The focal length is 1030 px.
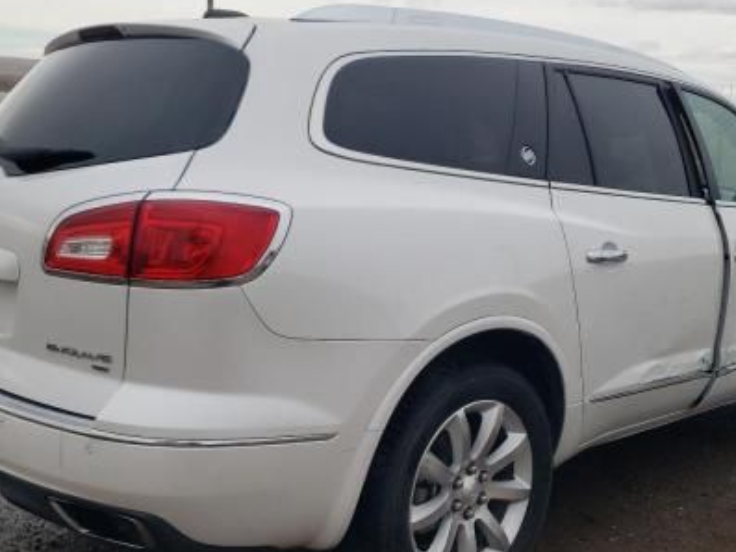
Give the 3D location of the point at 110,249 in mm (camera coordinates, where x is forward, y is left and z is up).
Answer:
(2538, 622, 64)

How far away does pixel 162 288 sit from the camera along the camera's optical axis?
8.14 ft

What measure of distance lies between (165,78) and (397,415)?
3.66 ft

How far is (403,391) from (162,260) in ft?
2.38

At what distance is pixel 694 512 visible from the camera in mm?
4065

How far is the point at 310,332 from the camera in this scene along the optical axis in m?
2.56

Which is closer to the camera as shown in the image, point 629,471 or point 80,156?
point 80,156

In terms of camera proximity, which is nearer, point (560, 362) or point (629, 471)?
point (560, 362)

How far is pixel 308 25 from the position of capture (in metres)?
2.95

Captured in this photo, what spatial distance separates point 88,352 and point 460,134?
1271mm

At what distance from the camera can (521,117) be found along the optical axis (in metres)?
3.34

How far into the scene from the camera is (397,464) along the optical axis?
9.13 feet

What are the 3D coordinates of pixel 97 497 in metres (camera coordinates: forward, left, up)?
(2.53, 0.66, -0.54)

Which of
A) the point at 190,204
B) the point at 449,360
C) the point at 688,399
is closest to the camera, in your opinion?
the point at 190,204

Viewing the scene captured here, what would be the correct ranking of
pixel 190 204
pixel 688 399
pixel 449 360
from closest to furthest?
pixel 190 204
pixel 449 360
pixel 688 399

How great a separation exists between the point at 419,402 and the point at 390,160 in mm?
679

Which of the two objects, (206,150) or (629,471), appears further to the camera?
(629,471)

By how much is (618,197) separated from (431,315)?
1.09 metres

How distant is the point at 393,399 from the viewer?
272cm

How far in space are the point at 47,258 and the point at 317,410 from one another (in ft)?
2.58

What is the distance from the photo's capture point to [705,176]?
13.1 ft

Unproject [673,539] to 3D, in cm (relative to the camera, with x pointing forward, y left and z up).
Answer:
(378, -114, -98)

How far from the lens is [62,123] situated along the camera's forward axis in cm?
296
